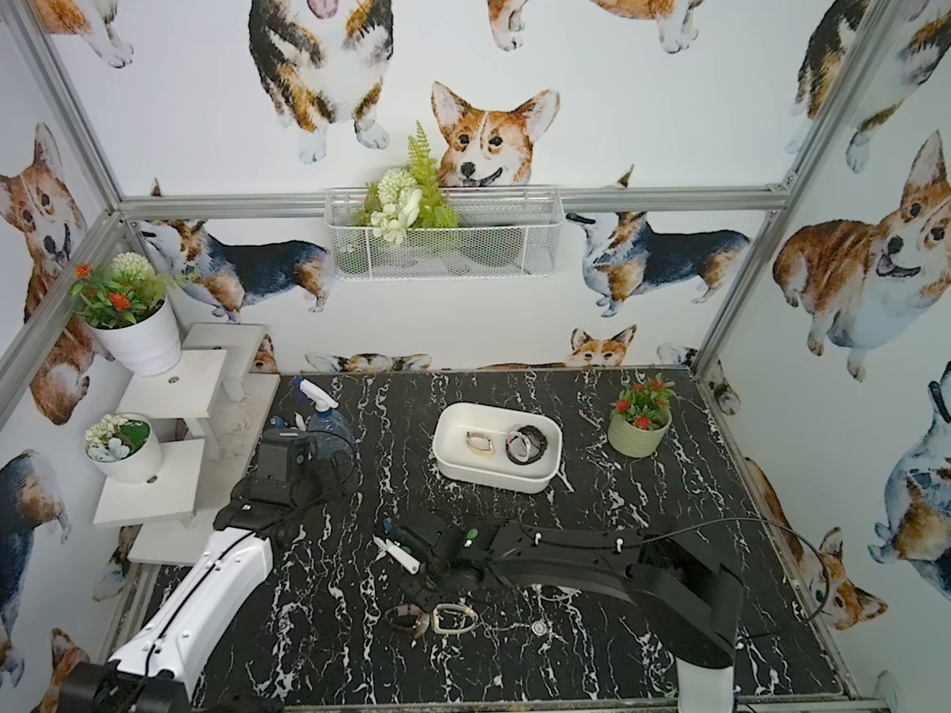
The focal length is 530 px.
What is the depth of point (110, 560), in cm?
92.8
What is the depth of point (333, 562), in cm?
94.9
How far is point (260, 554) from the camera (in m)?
0.563
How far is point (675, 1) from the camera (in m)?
0.753
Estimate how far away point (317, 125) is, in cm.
86.4
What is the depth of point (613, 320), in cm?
118.1
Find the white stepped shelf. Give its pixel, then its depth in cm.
(178, 514), 82.7 cm
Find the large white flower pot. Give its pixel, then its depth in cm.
(128, 301), 82.1 cm
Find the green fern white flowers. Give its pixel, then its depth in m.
(401, 200), 0.809 m
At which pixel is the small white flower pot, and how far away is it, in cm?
(125, 447), 80.9 cm
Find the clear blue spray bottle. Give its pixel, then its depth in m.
(308, 390), 0.969 m
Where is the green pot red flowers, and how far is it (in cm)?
(641, 417), 101.2 cm
